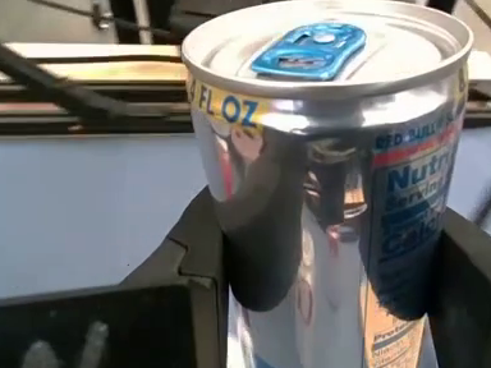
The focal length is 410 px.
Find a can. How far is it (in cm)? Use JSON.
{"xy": [327, 76], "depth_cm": 7.4}
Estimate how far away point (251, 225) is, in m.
0.083
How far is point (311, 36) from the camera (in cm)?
9.0
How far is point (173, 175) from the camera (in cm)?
43.4
